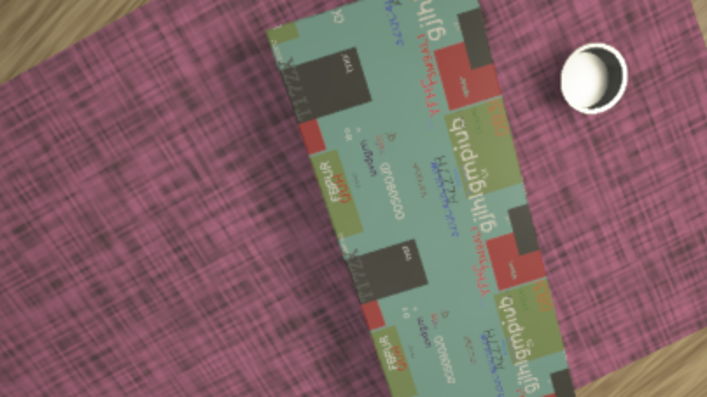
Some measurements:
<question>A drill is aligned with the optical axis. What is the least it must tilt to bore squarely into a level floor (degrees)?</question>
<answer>9 deg</answer>
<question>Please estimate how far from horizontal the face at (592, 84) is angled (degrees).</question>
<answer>0 deg</answer>
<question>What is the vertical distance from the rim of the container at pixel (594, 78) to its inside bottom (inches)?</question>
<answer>0.5 in</answer>
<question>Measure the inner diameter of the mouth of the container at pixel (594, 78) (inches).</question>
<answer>1.2 in</answer>
